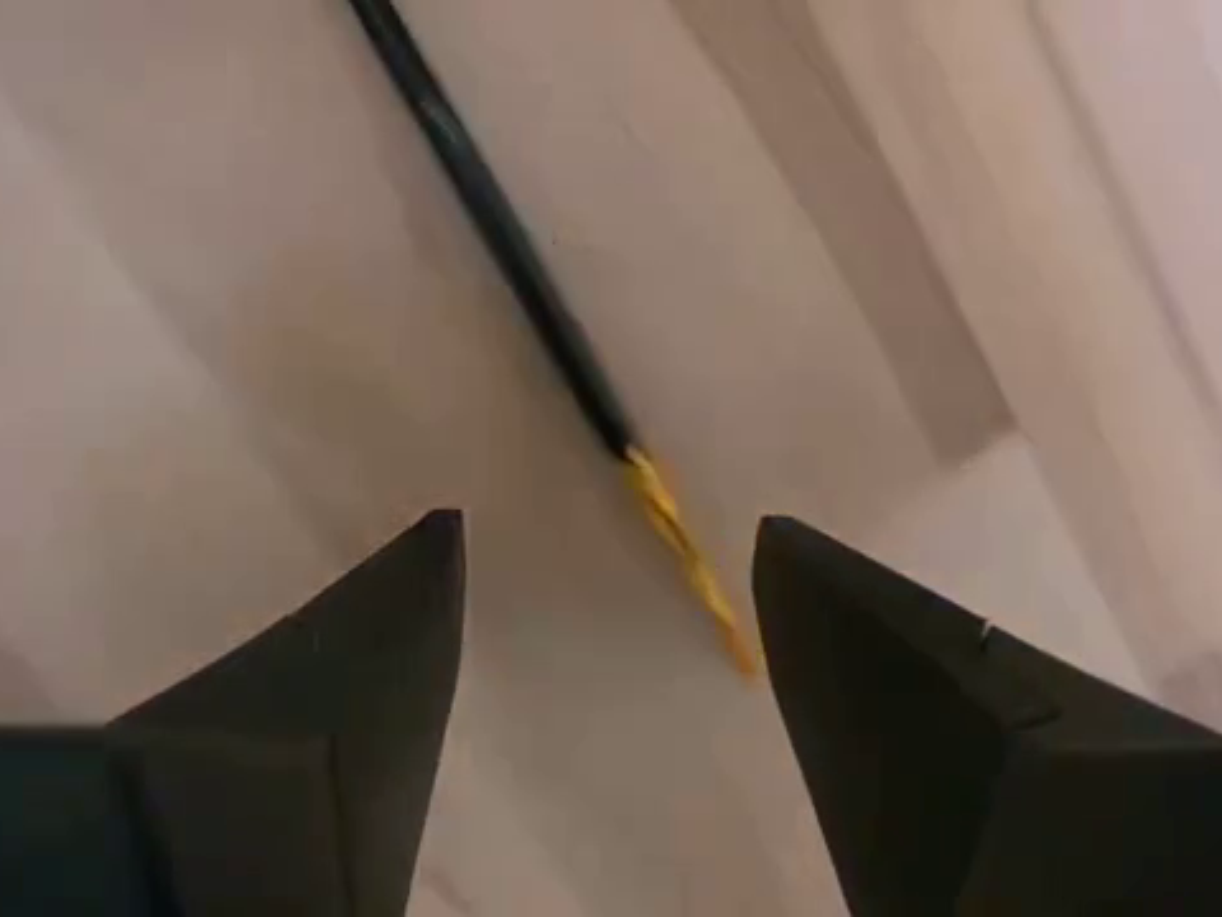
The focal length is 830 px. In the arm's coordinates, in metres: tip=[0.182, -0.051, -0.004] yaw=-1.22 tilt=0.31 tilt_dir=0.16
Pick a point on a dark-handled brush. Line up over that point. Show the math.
Dark-handled brush: at (505, 233)
Where the gripper would land: (618, 592)
Offset right in the image ≈ -0.016 m
Offset up in the image ≈ 0.047 m
Image right, in the arm's axes = (cos(yaw), sin(yaw)) = (cos(-1.22), sin(-1.22)) = (0.344, -0.939)
Image up, in the arm's axes = (-sin(yaw), cos(yaw)) = (0.939, 0.344)
Move = offset right · image right + offset up · image up = -0.016 · (0.344, -0.939) + 0.047 · (0.939, 0.344) = (0.039, 0.031) m
New position = tip + move = (0.182, -0.051) + (0.039, 0.031) = (0.221, -0.020) m
Length of the move = √(0.039² + 0.031²) = 0.050 m
Lined up before moving (within 0.02 m)? 0.050 ≥ 0.02, so no
